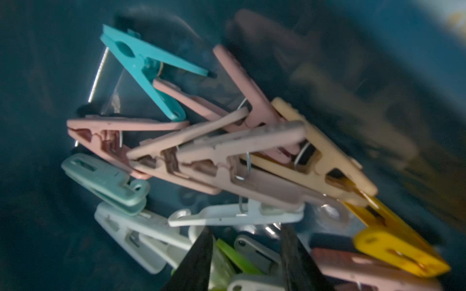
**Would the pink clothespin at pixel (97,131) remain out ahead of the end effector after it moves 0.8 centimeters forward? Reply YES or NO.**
YES

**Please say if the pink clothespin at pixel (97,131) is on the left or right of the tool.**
left

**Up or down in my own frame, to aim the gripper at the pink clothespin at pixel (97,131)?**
up

